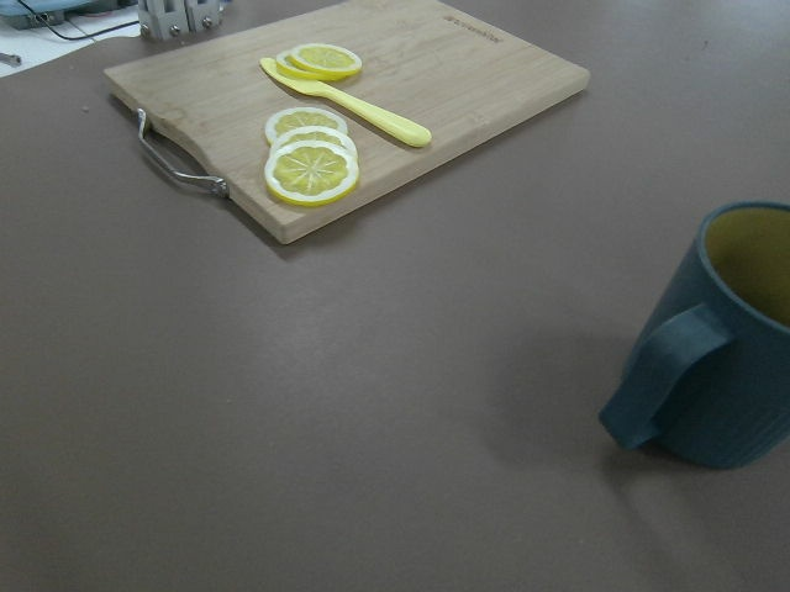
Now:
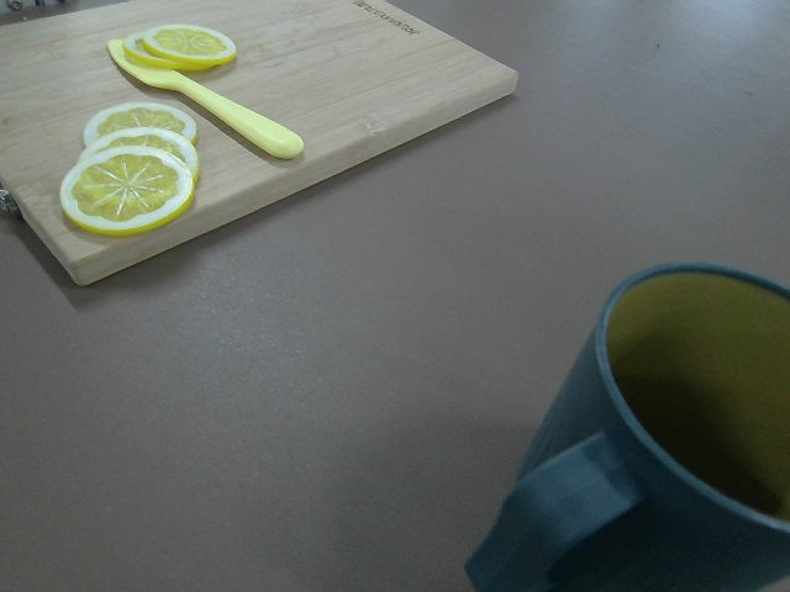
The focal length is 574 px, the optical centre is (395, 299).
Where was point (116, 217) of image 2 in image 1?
[308, 193]
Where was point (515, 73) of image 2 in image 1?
[587, 72]
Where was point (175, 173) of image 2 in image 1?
[344, 159]
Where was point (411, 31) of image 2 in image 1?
[496, 40]
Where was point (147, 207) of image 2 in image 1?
[329, 185]
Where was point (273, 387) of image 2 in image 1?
[437, 312]
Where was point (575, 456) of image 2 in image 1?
[687, 316]
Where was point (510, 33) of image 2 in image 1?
[576, 37]
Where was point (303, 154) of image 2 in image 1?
[430, 143]
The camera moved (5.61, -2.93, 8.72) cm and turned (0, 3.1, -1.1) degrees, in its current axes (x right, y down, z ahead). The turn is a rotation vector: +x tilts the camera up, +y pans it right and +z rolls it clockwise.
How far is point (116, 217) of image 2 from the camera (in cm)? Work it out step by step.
Match in image 1: (308, 193)
Lens distortion: small
Corrected for the turn = (308, 193) rotated by (0, -3.1, 1.1) degrees = (278, 190)
Parallax in x = 278 - 116 = 162 px
Pixels from centre = 278 - 395 = -117 px
Depth = (focal length × move right - pixels from centre × move ahead) / parallax = (574 × 5.61 - (-117) × 8.72) / 162 = (3220.14 - (-1020.24)) / 162 = 4240.38 / 162 = 26.2 cm
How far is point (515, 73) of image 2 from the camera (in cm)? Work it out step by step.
Match in image 1: (587, 72)
Lens distortion: small
Corrected for the turn = (587, 72) rotated by (0, -3.1, 1.1) degrees = (557, 79)
Parallax in x = 557 - 515 = 42 px
Pixels from centre = 557 - 395 = 162 px
Depth = (focal length × move right - pixels from centre × move ahead) / parallax = (574 × 5.61 - 162 × 8.72) / 42 = (3220.14 - 1412.64) / 42 = 1807.5 / 42 = 43.0 cm
